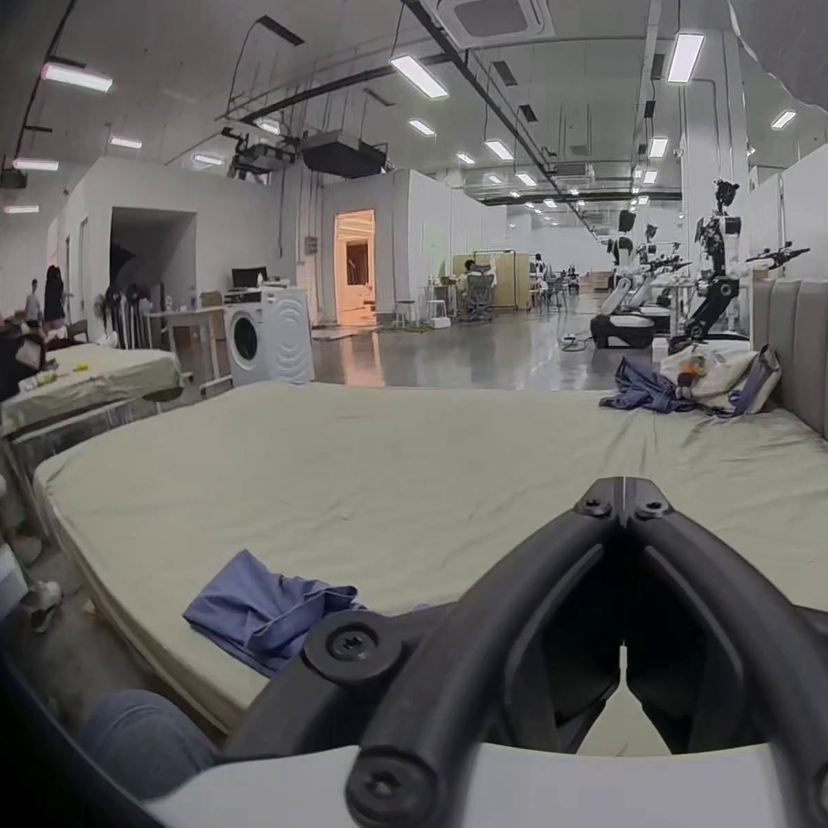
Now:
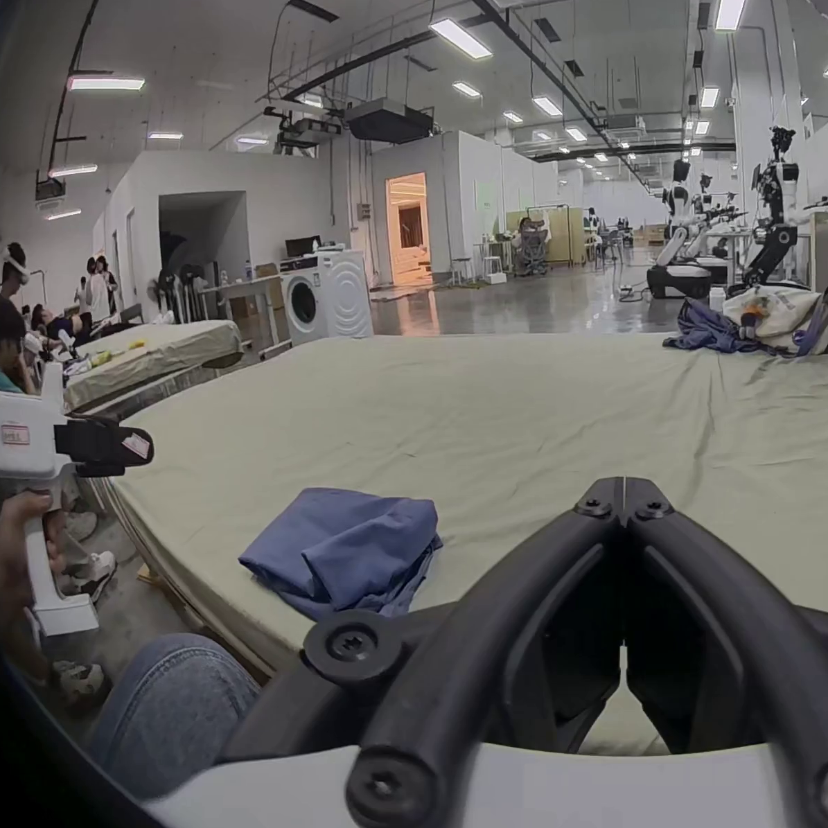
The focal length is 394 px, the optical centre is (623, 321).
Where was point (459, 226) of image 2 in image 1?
[405, 267]
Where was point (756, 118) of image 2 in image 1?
[703, 168]
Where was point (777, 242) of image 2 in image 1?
[718, 294]
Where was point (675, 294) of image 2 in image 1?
[618, 344]
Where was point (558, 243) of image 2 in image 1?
[504, 289]
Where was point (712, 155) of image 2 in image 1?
[659, 204]
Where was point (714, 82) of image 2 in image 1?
[664, 132]
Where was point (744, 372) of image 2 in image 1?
[679, 434]
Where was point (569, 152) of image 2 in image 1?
[519, 196]
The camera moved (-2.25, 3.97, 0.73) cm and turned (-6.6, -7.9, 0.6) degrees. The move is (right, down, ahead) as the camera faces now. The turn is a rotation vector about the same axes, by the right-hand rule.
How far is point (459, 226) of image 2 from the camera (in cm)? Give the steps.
Match in image 1: (405, 267)
Lens distortion: too large to triangulate
Depth ≈ 679.1 cm
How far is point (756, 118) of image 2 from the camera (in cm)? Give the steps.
Match in image 1: (703, 168)
Lens distortion: too large to triangulate
Depth ≈ 556.8 cm
